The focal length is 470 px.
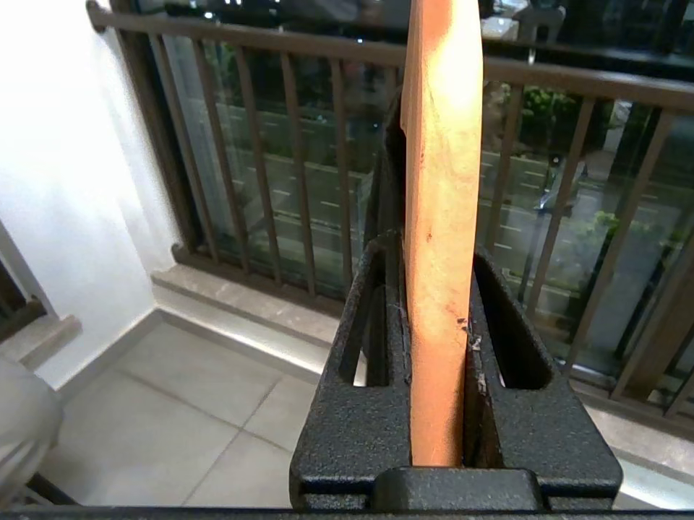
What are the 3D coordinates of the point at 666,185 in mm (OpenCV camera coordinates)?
(594, -138, 818)

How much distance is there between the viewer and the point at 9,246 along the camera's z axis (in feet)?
4.580

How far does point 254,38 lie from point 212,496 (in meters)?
1.204

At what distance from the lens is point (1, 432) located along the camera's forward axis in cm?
84.6

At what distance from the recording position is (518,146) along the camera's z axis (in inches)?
35.96

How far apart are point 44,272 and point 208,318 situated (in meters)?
0.520

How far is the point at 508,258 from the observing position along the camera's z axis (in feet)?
3.561

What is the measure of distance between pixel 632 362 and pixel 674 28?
71.3 centimetres

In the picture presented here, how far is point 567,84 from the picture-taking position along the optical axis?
770 mm

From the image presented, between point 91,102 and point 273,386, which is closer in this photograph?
point 91,102

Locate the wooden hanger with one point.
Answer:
(442,180)

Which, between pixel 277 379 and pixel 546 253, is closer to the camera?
pixel 546 253

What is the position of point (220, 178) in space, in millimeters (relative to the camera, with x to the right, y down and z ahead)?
(-368, -245, 1432)

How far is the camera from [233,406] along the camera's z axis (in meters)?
1.591

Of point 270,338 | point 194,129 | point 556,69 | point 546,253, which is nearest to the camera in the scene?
point 556,69

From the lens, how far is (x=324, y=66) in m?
1.022

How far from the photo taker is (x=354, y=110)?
1047 mm

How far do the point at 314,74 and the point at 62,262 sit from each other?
101.2 cm
